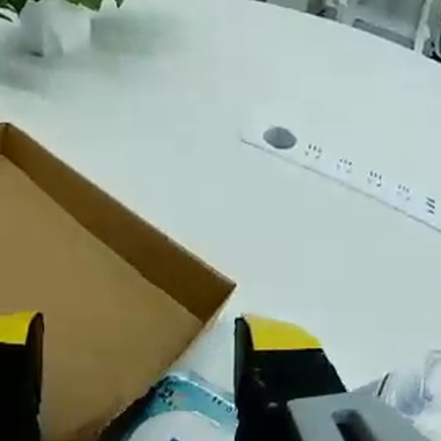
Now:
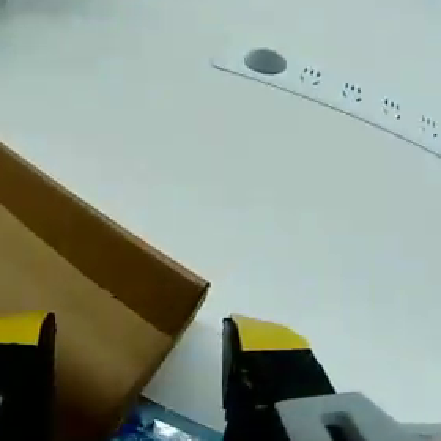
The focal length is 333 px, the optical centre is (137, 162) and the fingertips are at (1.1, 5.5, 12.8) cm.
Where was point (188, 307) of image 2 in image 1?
[218, 300]
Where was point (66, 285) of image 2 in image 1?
[129, 283]
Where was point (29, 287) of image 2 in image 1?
[98, 284]
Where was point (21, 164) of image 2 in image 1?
[102, 199]
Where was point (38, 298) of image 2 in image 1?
[104, 292]
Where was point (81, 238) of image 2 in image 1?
[144, 250]
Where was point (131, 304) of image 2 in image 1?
[176, 297]
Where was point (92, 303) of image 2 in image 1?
[147, 295]
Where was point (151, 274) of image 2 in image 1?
[194, 278]
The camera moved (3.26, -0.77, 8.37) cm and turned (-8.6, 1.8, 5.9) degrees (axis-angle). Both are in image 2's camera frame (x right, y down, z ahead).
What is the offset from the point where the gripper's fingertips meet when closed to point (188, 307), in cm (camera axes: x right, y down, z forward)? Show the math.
Match in image 1: (218, 300)
Lens distortion: too large to triangulate
Depth by eye ≈ 13.8 cm
Right of the camera ≈ 2.3 cm
Down from the camera ≈ 6.5 cm
From the fingertips = (right, down, depth) − fingertips = (2.3, 6.5, 13.8) − (1.1, 5.5, 12.8) = (1.2, 1.0, 1.0) cm
If I closed now, would that point be between the fingertips? maybe
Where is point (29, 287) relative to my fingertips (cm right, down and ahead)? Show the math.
Match in image 1: (98, 284)
Lens distortion: too large to triangulate
Depth by eye ≈ 15.8 cm
Right of the camera ≈ -5.6 cm
Down from the camera ≈ 6.5 cm
From the fingertips = (right, down, depth) − fingertips = (-5.6, 6.5, 15.8) − (1.1, 5.5, 12.8) = (-6.7, 1.0, 3.0) cm
If I closed now, would that point be between the fingertips? no
